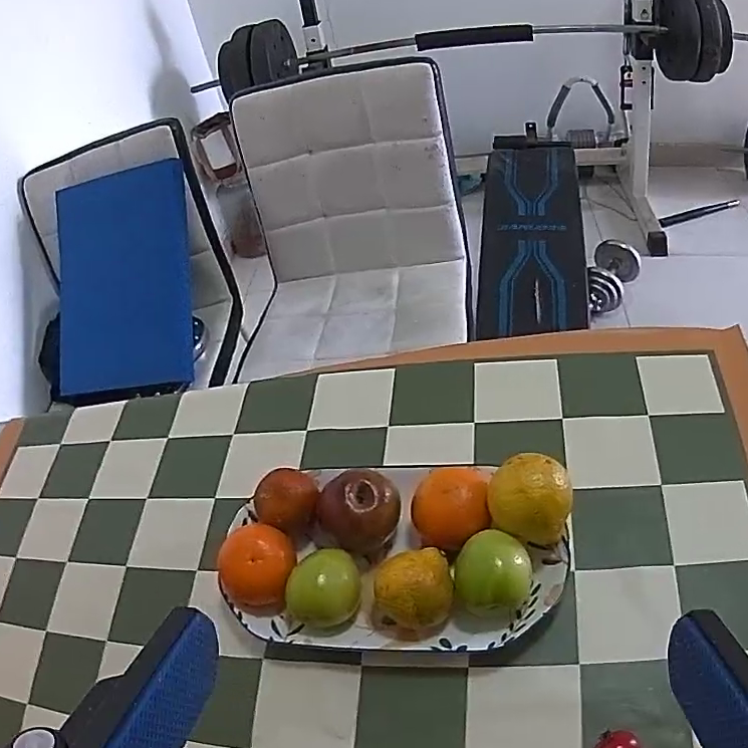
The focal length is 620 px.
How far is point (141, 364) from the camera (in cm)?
104.8
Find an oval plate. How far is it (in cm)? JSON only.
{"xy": [464, 631], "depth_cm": 43.1}
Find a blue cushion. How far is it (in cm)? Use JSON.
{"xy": [123, 227], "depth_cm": 100.6}
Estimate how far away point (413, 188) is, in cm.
108.3
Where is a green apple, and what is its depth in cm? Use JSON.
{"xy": [492, 567], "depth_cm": 41.2}
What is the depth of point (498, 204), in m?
1.73
